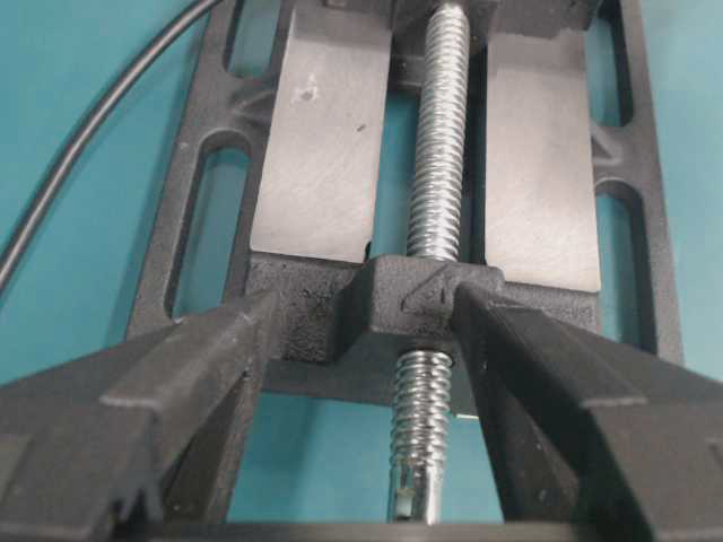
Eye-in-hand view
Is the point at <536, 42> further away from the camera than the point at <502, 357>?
yes
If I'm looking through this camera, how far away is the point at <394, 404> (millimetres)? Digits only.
172
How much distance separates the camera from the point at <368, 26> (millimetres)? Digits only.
245
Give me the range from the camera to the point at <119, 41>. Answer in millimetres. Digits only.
272
